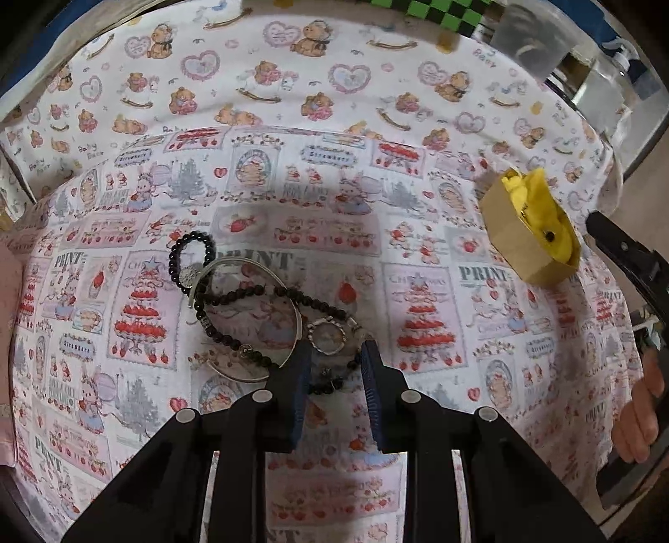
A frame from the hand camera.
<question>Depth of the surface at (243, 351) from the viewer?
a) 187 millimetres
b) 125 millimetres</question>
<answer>b) 125 millimetres</answer>
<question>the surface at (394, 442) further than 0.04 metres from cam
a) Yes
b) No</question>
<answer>a) Yes</answer>
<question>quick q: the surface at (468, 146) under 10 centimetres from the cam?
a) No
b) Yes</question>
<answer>a) No</answer>
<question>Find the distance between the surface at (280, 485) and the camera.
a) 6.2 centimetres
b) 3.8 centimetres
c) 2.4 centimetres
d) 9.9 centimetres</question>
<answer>d) 9.9 centimetres</answer>
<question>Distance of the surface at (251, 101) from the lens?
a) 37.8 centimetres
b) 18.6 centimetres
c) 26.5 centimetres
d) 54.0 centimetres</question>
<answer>b) 18.6 centimetres</answer>
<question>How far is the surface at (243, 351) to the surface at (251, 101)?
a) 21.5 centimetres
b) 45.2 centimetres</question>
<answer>a) 21.5 centimetres</answer>
